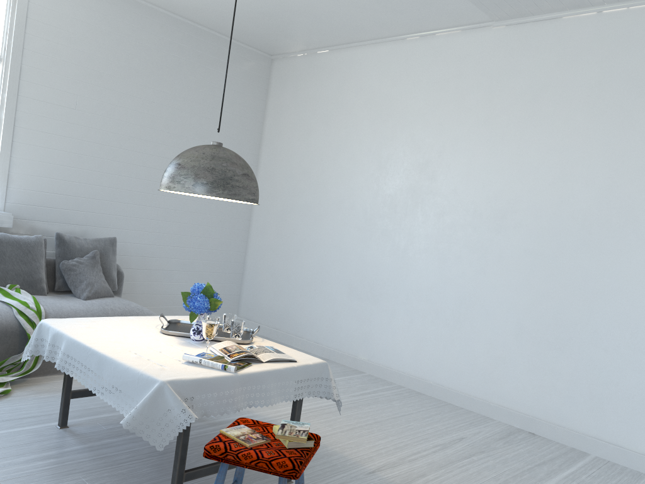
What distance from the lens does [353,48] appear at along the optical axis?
655cm

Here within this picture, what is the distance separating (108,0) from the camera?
5.85 metres

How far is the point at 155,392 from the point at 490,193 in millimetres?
3794

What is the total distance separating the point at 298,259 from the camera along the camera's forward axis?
6938 millimetres

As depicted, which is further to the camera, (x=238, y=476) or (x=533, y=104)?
(x=533, y=104)

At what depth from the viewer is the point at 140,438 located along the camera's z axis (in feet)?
11.8

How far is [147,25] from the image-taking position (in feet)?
20.3

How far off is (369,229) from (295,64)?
253 centimetres

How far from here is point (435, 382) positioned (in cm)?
554

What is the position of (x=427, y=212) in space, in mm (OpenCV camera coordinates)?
(1075, -404, 5726)

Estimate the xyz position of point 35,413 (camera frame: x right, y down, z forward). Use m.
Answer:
(-1.92, 1.08, 3.75)

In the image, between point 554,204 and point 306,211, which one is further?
point 306,211

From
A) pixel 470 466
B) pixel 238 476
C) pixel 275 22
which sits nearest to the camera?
pixel 238 476

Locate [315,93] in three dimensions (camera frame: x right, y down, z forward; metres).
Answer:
(-0.09, -1.97, 6.93)

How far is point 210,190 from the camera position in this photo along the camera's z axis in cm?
304

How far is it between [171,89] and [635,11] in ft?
15.6

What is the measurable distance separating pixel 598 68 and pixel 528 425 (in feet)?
10.2

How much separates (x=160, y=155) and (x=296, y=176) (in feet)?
5.45

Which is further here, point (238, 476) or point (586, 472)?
point (586, 472)

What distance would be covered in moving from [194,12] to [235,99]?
4.06ft

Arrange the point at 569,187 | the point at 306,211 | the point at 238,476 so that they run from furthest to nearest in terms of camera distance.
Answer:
the point at 306,211 > the point at 569,187 > the point at 238,476

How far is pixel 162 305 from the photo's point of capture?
6825mm

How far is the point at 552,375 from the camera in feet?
15.7
